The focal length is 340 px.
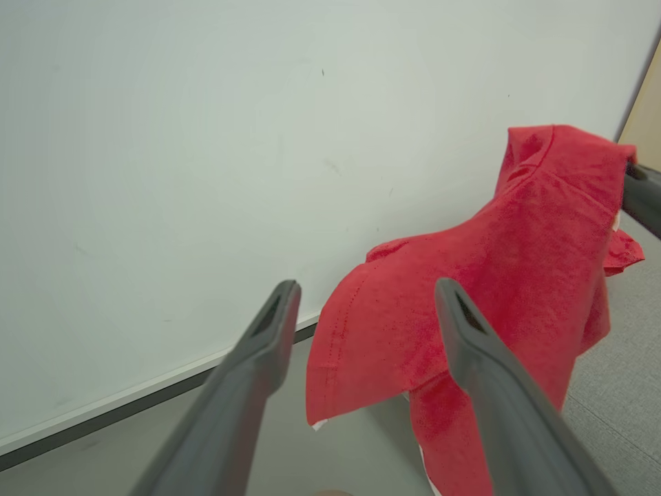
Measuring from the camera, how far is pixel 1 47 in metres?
0.388

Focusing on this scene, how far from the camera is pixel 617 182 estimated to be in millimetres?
130

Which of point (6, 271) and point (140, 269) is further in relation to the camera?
point (140, 269)

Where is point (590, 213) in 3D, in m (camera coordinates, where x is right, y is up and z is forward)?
(0.110, 0.015, 0.132)

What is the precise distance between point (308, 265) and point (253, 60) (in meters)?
0.413

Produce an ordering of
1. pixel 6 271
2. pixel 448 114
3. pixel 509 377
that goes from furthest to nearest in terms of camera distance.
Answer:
1. pixel 448 114
2. pixel 6 271
3. pixel 509 377

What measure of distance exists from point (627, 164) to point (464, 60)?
29.13 inches

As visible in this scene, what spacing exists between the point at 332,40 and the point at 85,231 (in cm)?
49.1

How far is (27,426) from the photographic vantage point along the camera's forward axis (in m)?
0.586

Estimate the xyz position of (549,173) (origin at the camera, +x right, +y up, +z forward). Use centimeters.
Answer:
(9.6, 3.3, 14.0)

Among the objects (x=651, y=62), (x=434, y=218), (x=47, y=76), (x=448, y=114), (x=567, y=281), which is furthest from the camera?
(x=651, y=62)

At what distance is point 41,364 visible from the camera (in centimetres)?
55.9

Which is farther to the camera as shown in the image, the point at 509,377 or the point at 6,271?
the point at 6,271

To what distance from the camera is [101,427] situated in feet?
2.181

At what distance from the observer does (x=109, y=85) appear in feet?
1.496

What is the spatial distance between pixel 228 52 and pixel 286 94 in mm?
106

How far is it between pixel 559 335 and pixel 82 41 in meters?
0.569

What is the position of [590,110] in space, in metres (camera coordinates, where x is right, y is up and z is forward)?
(0.952, 0.508, 1.148)

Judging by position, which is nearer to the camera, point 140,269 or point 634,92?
point 140,269

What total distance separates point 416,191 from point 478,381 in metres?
0.821

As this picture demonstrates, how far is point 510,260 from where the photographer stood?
14.8 cm

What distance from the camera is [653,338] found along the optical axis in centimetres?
38.4

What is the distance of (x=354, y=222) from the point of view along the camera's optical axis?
789 mm
